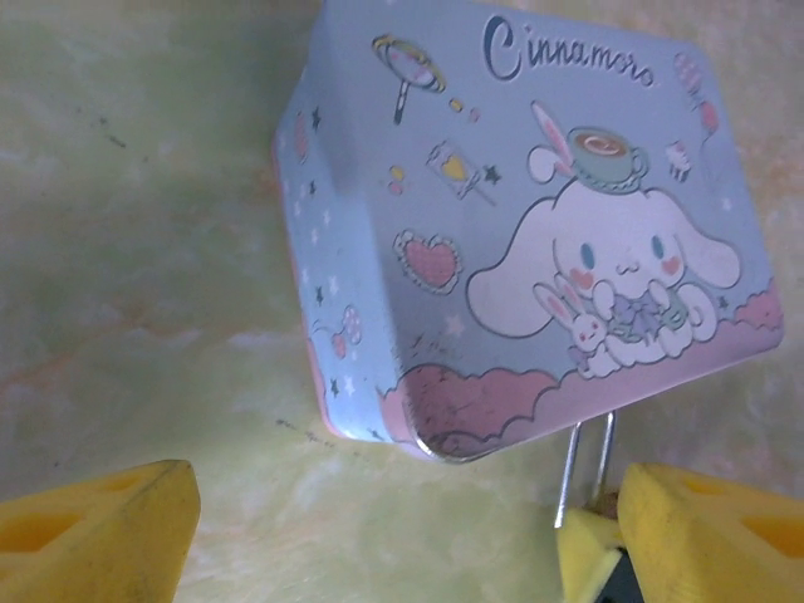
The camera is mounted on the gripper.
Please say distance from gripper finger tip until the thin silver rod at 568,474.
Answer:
~16.0 cm
